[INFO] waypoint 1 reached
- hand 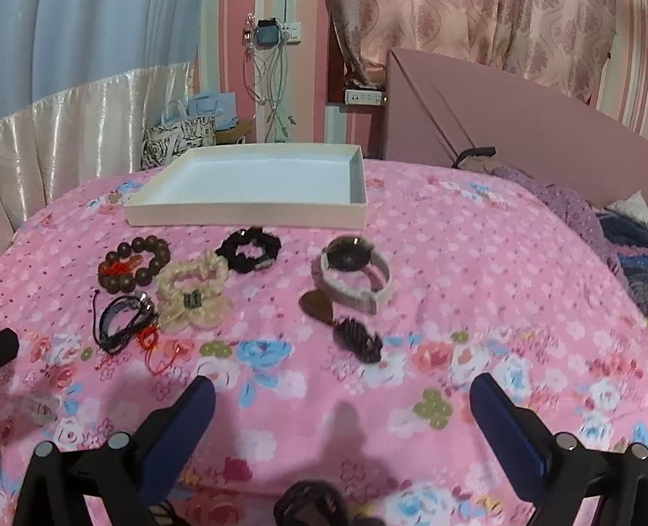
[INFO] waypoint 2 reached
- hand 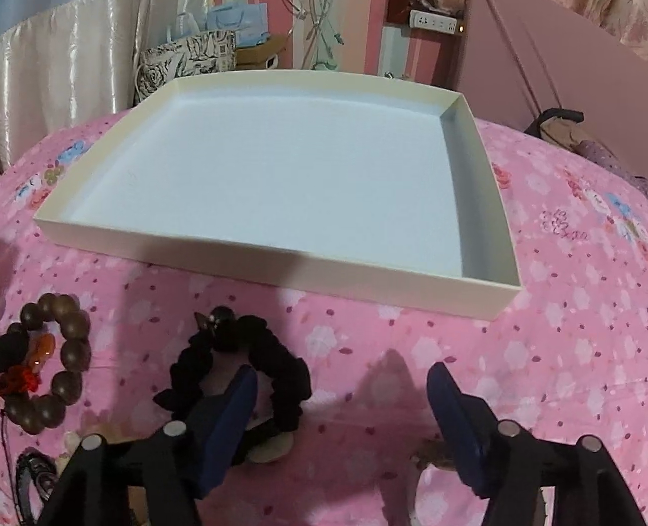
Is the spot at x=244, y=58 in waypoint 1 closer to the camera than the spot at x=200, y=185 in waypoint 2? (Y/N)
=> N
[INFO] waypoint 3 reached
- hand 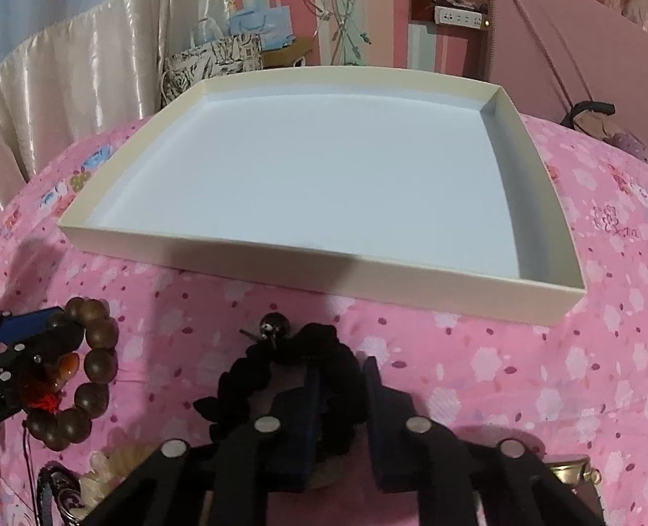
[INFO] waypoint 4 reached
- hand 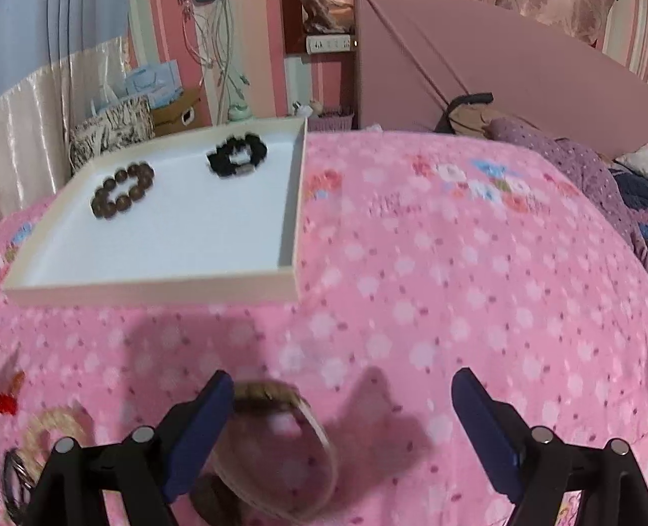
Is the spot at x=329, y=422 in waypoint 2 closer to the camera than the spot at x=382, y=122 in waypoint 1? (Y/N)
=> Y
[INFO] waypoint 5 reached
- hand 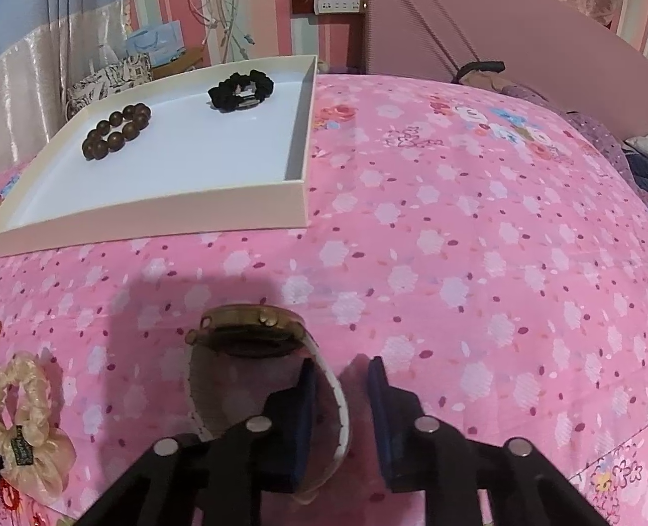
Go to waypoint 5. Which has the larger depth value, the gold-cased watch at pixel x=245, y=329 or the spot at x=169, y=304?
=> The spot at x=169, y=304
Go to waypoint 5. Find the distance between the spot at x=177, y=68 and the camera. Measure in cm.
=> 68.8 centimetres
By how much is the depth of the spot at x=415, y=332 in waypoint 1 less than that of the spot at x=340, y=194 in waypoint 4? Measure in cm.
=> 3.7 centimetres
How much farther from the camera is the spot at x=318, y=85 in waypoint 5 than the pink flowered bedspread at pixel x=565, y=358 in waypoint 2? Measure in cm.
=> 17.2 centimetres
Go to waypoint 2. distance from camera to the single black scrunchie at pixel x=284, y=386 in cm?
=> 12.0 centimetres
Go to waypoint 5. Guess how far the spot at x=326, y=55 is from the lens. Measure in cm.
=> 91.1 centimetres
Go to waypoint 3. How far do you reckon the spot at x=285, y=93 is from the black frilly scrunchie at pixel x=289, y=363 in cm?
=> 28.7 centimetres
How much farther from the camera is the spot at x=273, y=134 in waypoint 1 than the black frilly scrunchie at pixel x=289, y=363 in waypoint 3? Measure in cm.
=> 110.5 centimetres
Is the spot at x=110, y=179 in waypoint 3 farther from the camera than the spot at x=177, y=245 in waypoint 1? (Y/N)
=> N
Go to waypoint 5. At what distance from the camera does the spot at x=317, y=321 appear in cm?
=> 13.9 centimetres
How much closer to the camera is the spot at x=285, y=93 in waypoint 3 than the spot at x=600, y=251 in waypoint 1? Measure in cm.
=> 38.4 centimetres
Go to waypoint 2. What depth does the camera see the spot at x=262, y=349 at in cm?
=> 12.8 centimetres
